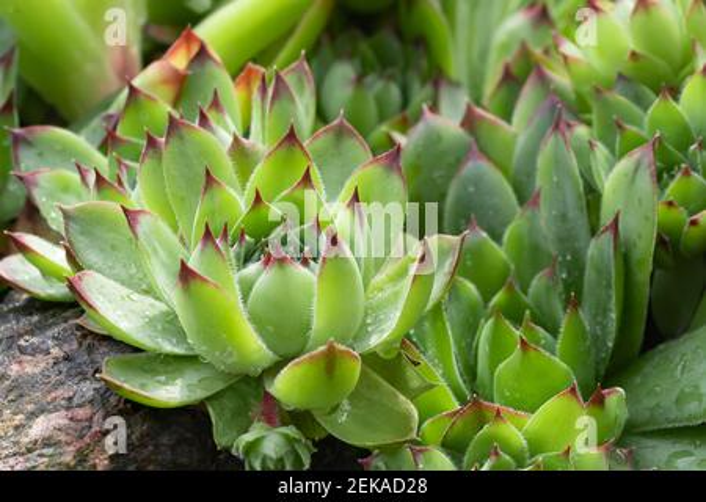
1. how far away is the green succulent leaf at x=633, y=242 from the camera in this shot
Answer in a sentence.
It's roughly 32.8 cm from the lens.
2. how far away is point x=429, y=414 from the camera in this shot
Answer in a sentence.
It's roughly 31.9 cm from the lens.
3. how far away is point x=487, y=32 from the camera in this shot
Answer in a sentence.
It's roughly 42.6 cm from the lens.
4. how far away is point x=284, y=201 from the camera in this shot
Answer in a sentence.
It's roughly 31.6 cm from the lens.
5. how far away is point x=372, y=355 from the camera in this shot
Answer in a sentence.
It's roughly 31.5 cm from the lens.
